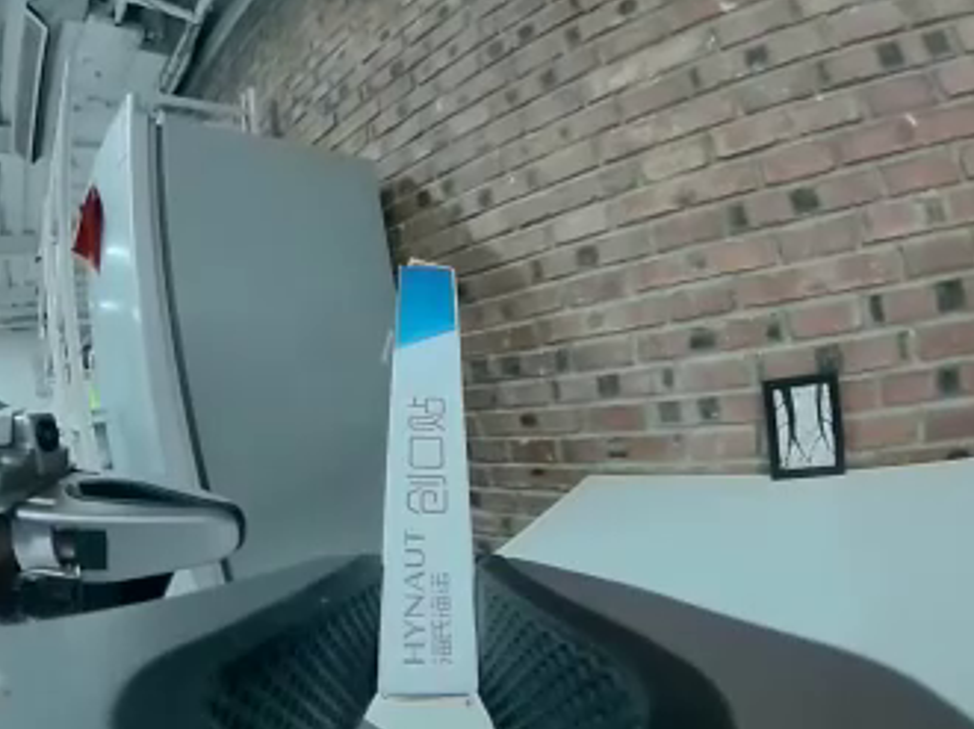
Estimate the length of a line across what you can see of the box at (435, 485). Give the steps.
Actual size ≈ 2.1 cm
Endpoints: (388, 485), (467, 485)
Size in the image = 467 - 388 = 79 px
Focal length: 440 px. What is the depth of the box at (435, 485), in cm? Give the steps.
Depth = focal length × actual size / size in the image = 440 × 2.1 / 79 = 11.7 cm
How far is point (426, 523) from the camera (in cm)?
11.1
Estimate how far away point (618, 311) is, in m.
0.748
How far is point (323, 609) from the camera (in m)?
0.081
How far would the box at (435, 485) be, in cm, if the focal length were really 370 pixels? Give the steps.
Depth = focal length × actual size / size in the image = 370 × 2.1 / 79 = 9.8 cm
